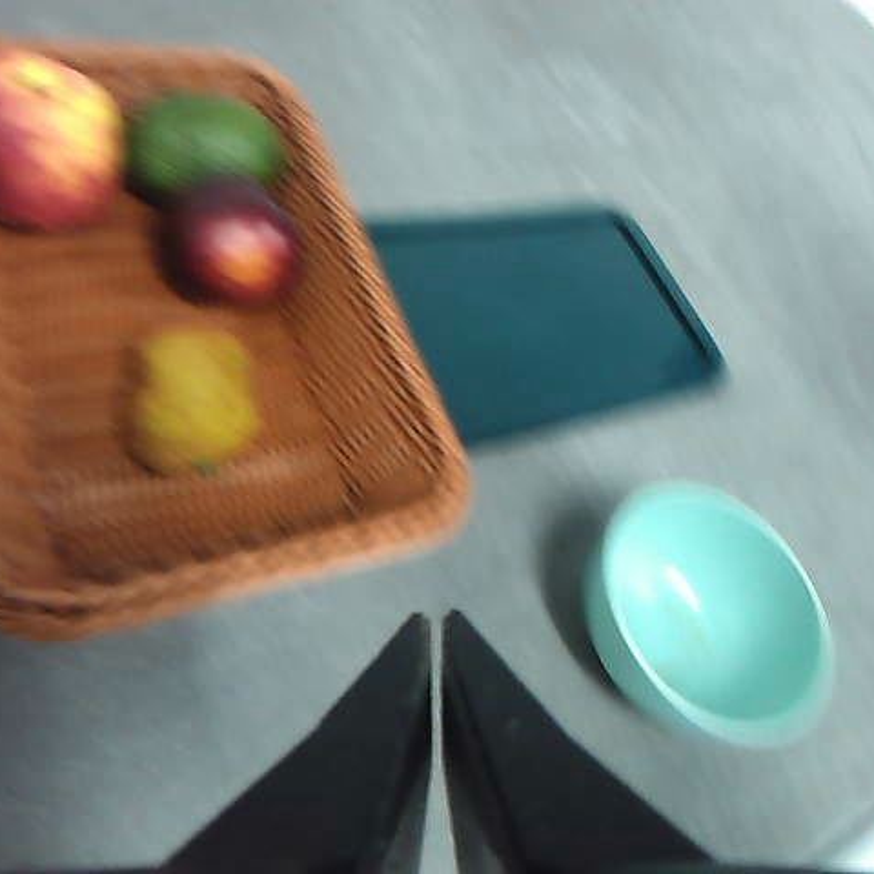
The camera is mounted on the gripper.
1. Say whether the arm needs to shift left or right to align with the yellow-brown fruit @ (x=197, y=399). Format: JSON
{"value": "left"}
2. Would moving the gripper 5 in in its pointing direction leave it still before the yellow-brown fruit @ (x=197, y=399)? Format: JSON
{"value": true}
